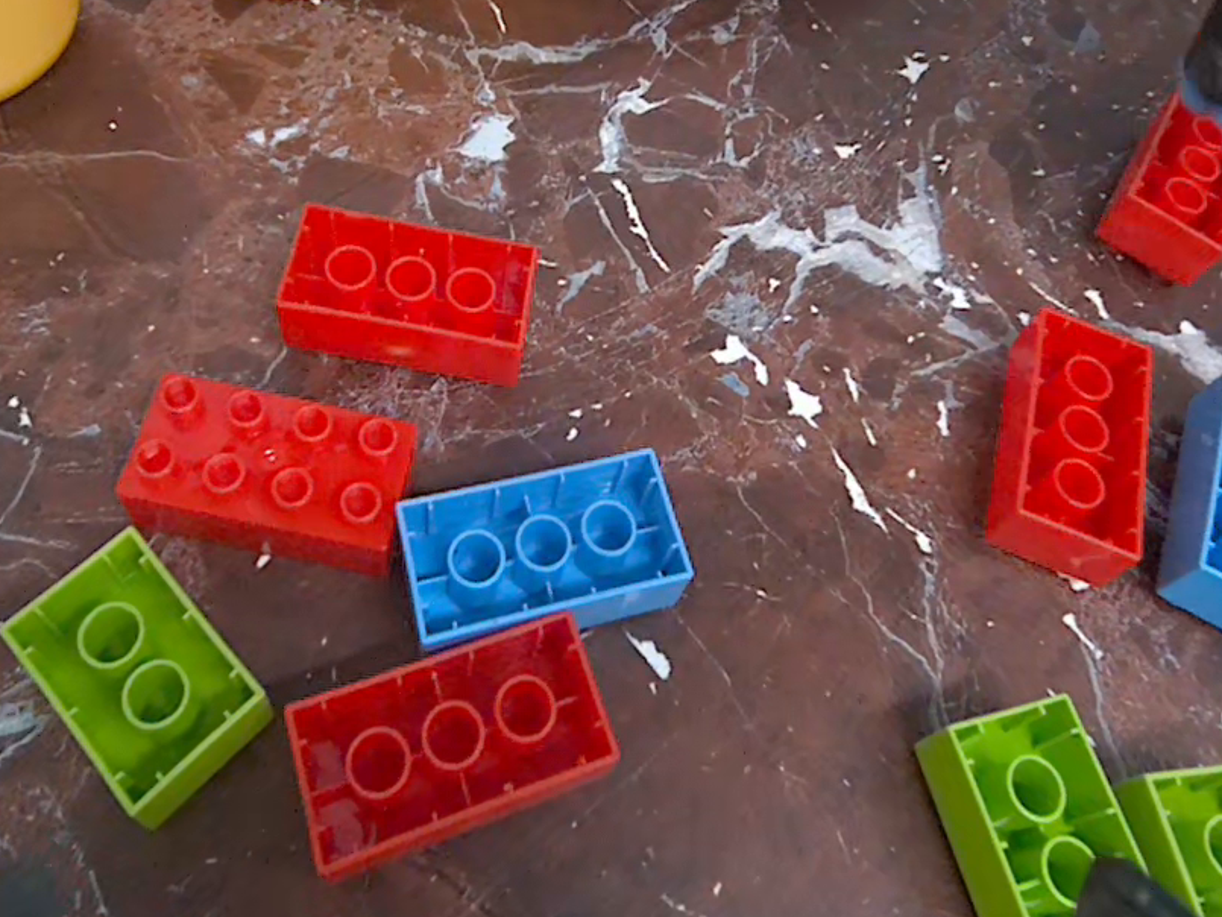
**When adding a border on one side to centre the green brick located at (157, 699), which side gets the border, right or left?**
left

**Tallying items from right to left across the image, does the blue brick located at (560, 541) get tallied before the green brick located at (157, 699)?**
yes

